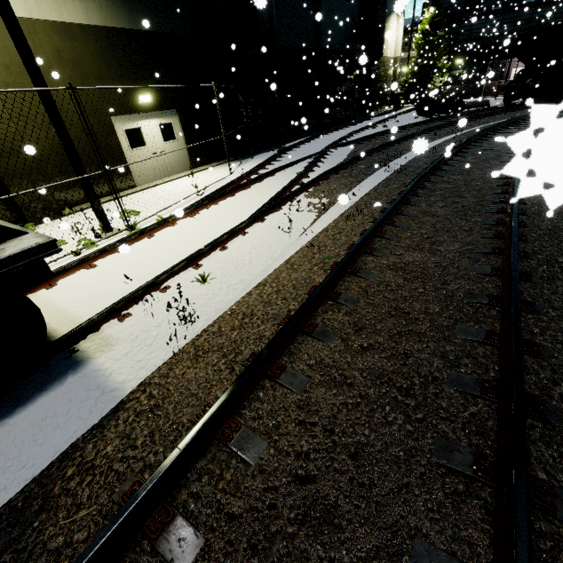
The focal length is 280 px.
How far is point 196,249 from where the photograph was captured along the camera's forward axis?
5.53 meters

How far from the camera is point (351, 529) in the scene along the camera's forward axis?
1.84 meters

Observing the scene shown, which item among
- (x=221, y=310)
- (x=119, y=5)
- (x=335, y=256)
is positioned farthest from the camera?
(x=119, y=5)

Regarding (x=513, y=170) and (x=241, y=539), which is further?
(x=241, y=539)

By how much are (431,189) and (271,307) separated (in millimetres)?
5879

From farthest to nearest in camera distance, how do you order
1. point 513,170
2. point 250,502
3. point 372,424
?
point 372,424 > point 250,502 > point 513,170

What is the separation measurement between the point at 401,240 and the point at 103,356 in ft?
16.1

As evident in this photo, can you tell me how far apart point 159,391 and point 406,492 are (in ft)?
7.83

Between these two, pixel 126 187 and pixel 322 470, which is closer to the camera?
pixel 322 470

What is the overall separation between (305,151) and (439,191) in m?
8.03

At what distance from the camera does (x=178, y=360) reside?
334 centimetres

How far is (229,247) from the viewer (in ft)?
18.0

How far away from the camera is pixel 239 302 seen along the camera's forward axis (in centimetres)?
422

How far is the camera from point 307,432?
7.84 feet

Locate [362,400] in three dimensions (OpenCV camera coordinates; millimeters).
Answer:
(736, 1083, 2581)

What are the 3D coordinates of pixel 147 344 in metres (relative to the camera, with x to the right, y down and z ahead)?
(-1.65, 0.78, 3.51)

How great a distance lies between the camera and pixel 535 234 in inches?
187

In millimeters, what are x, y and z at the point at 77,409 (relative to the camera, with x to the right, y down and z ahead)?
(-2035, 1279, 2836)

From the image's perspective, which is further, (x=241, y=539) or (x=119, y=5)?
(x=119, y=5)

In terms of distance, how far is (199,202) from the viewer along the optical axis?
7759 mm

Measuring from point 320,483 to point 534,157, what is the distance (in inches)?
92.3

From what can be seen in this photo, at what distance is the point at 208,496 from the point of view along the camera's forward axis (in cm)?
206

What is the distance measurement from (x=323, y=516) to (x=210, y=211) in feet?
22.7
